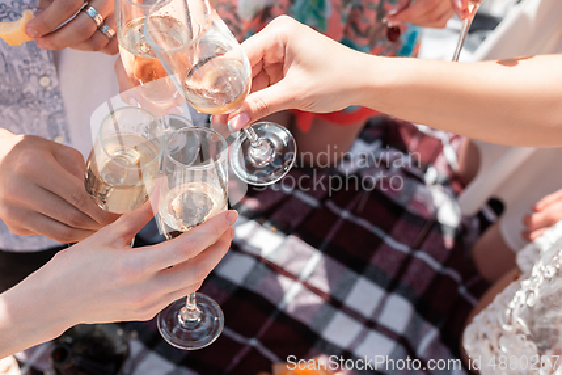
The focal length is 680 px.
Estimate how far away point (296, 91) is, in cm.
56.1
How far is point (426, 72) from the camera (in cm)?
59.5
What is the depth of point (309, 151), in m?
1.01
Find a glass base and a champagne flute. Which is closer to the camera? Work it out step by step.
Glass base: at (191, 328), depth ~ 69.5 cm
Champagne flute: at (184, 214), depth ~ 54.7 cm
Comparison: 54.7 < 69.5
Closer to the camera: champagne flute
